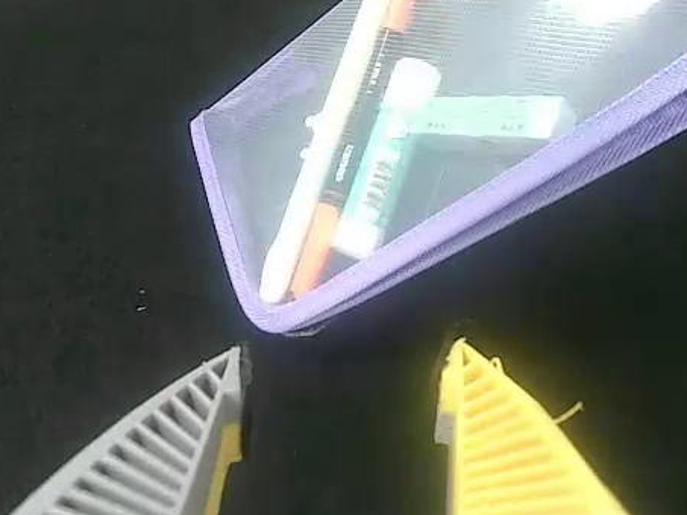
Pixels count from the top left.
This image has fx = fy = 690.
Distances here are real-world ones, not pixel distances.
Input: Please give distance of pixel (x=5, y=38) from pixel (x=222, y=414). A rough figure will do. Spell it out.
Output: fourteen inches
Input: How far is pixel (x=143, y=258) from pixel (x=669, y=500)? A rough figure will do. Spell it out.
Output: nine inches
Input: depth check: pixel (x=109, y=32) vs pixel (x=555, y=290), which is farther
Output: pixel (x=109, y=32)
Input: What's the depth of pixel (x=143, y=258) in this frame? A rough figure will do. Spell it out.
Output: twelve inches
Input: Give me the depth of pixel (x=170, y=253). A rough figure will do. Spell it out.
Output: twelve inches
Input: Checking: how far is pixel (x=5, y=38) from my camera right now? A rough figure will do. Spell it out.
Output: fifteen inches
